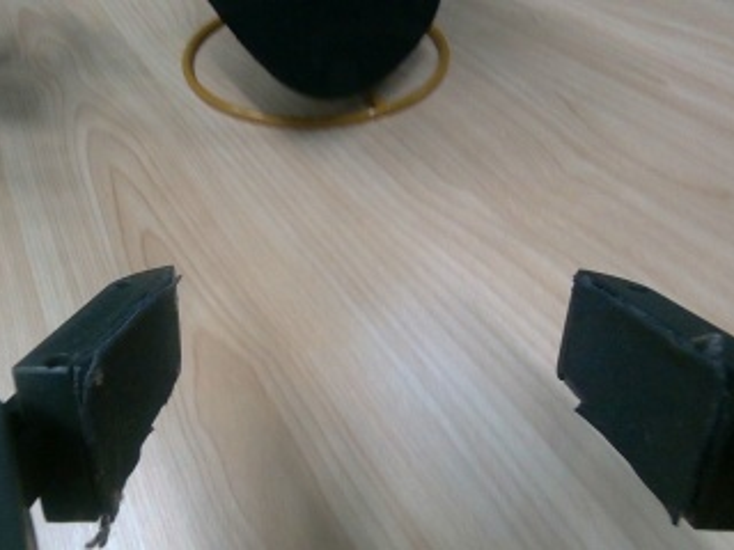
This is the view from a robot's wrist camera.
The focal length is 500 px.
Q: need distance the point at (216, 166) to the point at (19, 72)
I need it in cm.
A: My estimate is 16.4 centimetres.
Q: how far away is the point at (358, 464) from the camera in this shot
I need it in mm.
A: That's 148 millimetres.
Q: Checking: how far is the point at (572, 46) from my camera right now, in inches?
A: Roughly 12.6 inches.
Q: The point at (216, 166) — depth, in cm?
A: 23.4 centimetres.
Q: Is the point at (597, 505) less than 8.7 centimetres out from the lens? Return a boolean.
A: False
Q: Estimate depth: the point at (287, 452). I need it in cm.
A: Approximately 14.9 centimetres.
